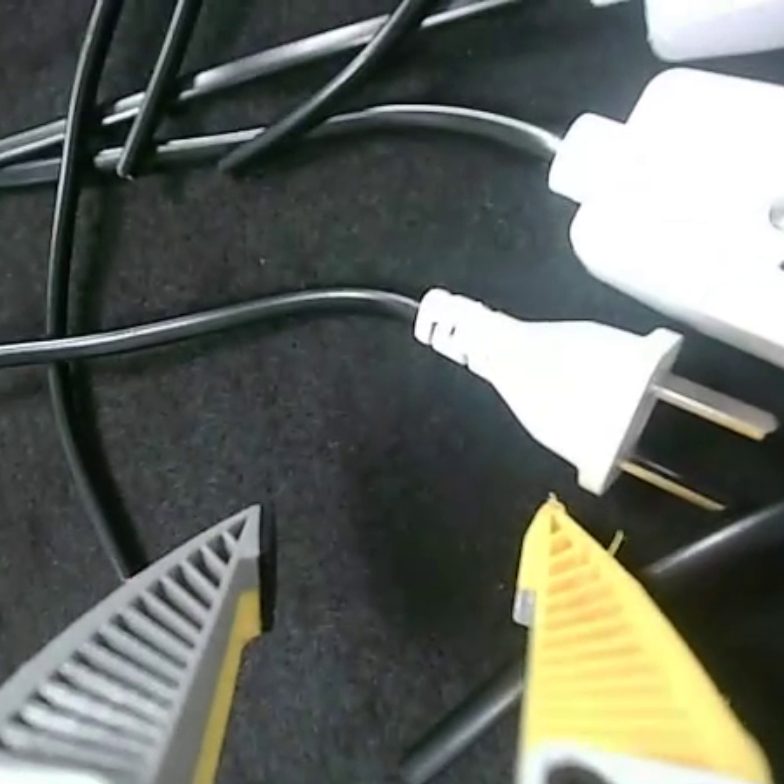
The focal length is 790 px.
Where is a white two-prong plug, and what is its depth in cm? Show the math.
Position in the image: (570, 373)
Edges: (533, 438), (627, 331)
Span in the image = √((627 − 533)² + (438 − 331)²) = 142 px
True span ≈ 2.0 cm
Depth = focal length × true span / span in the image = 790 × 2.0 / 142 = 11.1 cm
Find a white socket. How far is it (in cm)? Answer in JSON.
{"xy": [744, 229], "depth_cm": 10.2}
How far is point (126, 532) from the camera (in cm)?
15.5
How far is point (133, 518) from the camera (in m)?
0.155
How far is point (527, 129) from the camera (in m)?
0.129
